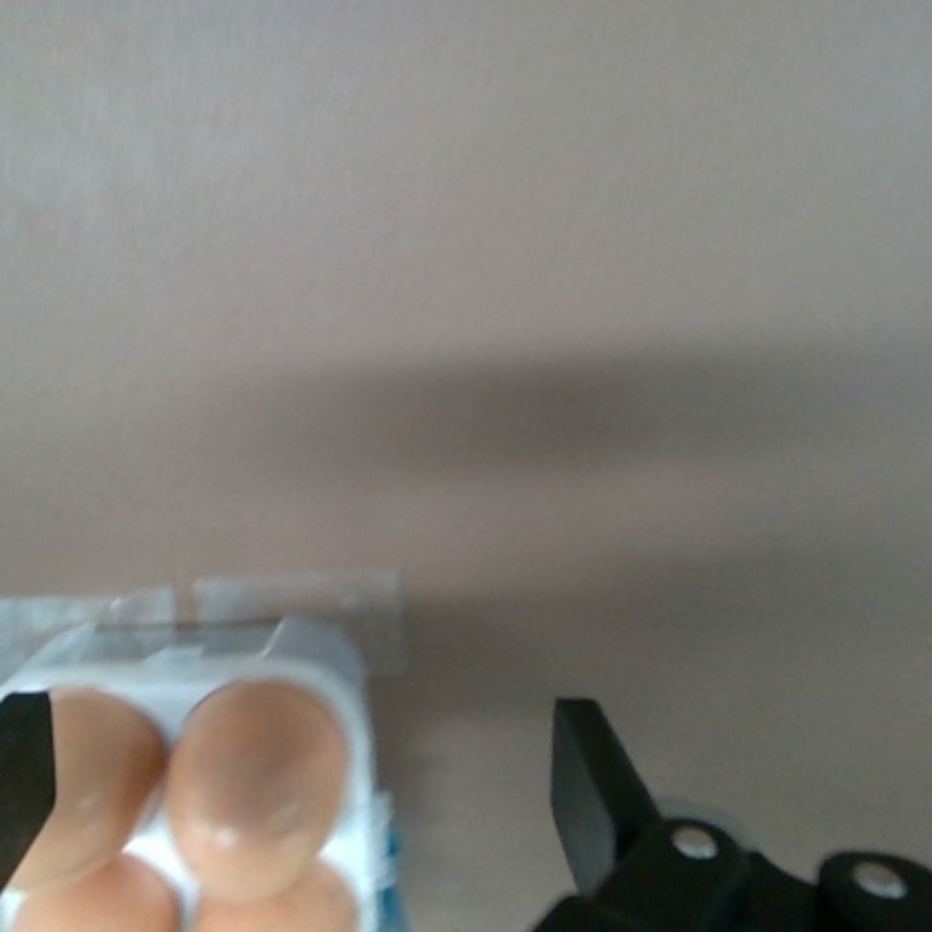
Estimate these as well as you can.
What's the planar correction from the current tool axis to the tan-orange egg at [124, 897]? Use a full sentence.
To center the tan-orange egg at [124, 897] on the tool axis, the gripper moves 4.8 centimetres to the left and 6.6 centimetres down.

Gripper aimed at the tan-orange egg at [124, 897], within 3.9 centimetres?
no

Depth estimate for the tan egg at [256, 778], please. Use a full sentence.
The camera is separated from the tan egg at [256, 778] by 19.4 centimetres.

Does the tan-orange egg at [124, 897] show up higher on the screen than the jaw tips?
No.

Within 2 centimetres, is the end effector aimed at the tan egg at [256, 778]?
no

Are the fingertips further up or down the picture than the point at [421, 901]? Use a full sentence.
In the picture, the fingertips appear further up.

